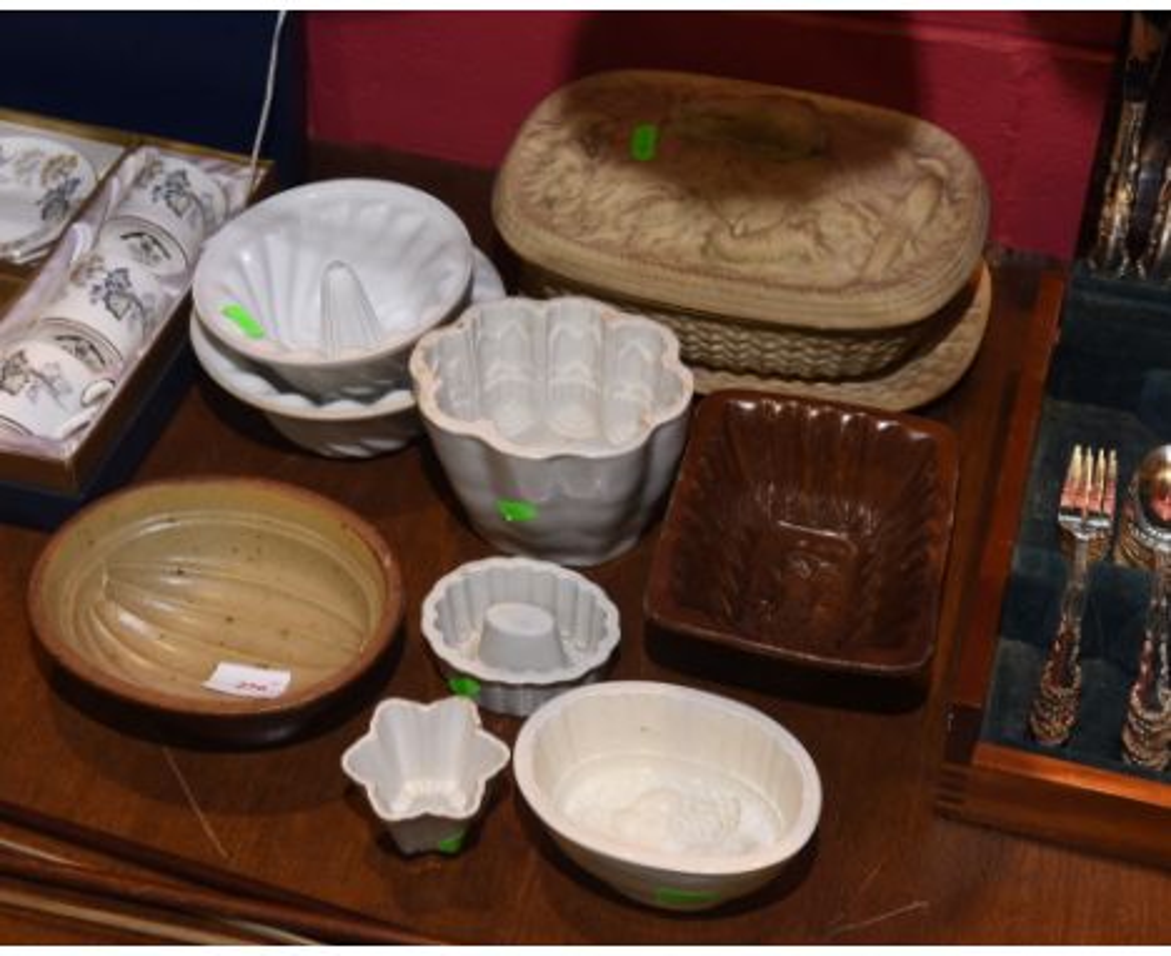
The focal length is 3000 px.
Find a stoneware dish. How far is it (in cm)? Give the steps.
Pixel: (218, 604)
Edges: (28, 594), (399, 614)
Size in the image = sqrt((399 - 28)^2 + (614 - 594)^2) = 372 px
Real size: about 18.1 cm
Distance = focal length * real size / size in the image = 3000 * 18.1 / 372 = 146.0 cm
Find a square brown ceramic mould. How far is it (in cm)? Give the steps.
Pixel: (809, 534)
Edges: (664, 521), (949, 544)
Size in the image = sqrt((949 - 664)^2 + (544 - 521)^2) = 286 px
Real size: about 14.1 cm
Distance = focal length * real size / size in the image = 3000 * 14.1 / 286 = 147.9 cm
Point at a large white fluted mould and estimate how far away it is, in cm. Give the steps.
Pixel: (669, 789)
Edges: (514, 749), (814, 829)
Size in the image = sqrt((814 - 514)^2 + (829 - 749)^2) = 310 px
Real size: about 14.3 cm
Distance = focal length * real size / size in the image = 3000 * 14.3 / 310 = 138.4 cm
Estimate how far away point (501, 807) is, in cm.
140.0
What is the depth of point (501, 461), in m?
1.425
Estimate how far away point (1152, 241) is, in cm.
156.4
